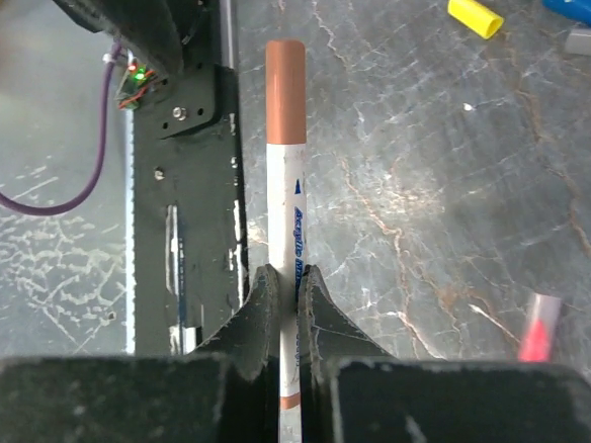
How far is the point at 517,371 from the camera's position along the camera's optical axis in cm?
3.3

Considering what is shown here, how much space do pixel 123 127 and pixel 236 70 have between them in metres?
0.133

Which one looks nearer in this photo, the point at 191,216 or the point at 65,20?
the point at 191,216

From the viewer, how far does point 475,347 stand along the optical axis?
226 millimetres

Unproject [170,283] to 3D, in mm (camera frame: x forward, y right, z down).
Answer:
(347, -99, 49)

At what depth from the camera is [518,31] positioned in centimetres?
23.3

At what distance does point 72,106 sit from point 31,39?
0.146 meters

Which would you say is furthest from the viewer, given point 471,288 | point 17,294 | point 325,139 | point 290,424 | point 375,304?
point 17,294

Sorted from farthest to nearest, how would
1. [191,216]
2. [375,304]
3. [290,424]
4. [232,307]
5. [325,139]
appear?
1. [191,216]
2. [232,307]
3. [325,139]
4. [375,304]
5. [290,424]

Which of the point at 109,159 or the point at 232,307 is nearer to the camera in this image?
the point at 232,307

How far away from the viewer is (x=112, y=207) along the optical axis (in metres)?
0.400

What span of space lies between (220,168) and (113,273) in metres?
0.144

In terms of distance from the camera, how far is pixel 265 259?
305mm

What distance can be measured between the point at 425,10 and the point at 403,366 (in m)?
0.278

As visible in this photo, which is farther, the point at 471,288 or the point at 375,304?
the point at 375,304

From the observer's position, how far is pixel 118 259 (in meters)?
0.386

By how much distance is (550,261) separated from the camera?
21.2cm

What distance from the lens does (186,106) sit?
1.159ft

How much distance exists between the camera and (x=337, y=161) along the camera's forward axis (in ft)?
0.932

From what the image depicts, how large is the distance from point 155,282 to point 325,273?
15.6 cm

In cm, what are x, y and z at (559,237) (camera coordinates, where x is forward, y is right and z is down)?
(21.2, 12.9, 0.8)

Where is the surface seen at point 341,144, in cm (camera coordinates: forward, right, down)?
(28.4, 3.0, -5.0)
